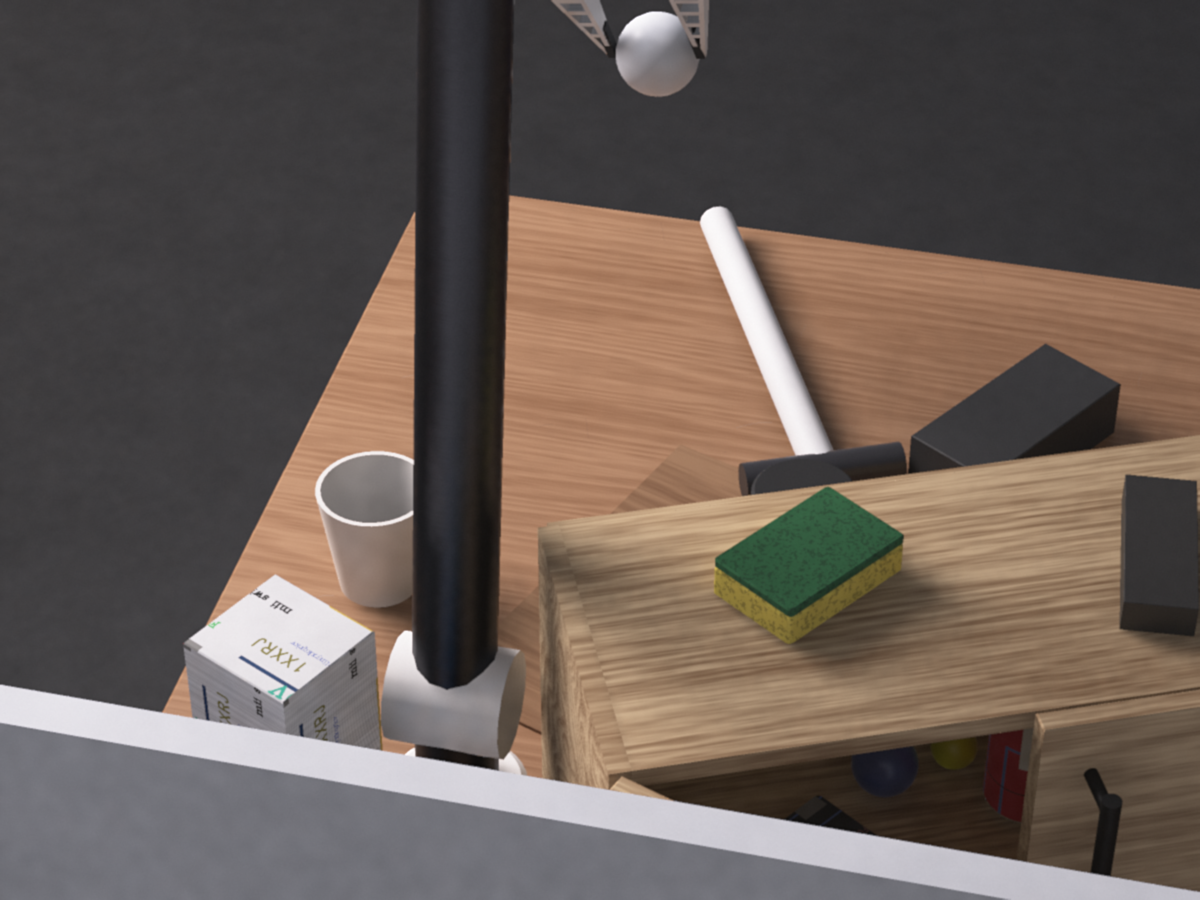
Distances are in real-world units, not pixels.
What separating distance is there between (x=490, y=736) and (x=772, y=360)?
49.4cm

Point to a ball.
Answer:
(886, 770)

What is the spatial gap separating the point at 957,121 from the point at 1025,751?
6.776 ft

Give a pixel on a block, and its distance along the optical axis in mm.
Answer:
(1159, 555), 1579 mm

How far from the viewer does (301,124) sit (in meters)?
3.65

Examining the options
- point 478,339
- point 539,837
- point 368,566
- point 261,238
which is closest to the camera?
point 539,837

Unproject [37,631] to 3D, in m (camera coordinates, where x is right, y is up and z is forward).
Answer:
(-0.562, -0.181, 2.942)

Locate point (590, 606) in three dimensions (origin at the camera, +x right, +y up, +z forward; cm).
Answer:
(-0.5, -8.4, 157.8)

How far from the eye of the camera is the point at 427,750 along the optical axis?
5.531 feet

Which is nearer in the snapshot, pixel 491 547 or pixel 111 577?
pixel 491 547

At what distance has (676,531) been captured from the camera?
1.63 metres

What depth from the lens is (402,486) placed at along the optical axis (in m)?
1.90

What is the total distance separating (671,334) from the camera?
2.12 meters

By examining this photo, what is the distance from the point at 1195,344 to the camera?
2.11 metres

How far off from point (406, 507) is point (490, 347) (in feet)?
1.22

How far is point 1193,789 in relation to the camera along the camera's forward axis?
1.56m

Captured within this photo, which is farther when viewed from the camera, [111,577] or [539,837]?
[111,577]

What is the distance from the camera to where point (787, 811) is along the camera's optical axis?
1.74 meters

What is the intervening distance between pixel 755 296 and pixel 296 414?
46.77 inches
